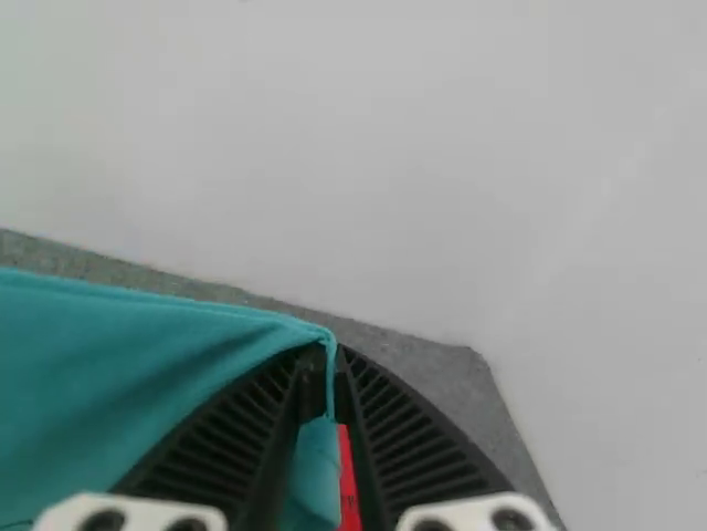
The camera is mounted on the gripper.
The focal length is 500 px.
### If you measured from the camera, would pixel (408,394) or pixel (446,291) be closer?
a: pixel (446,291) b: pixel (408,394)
b: pixel (408,394)

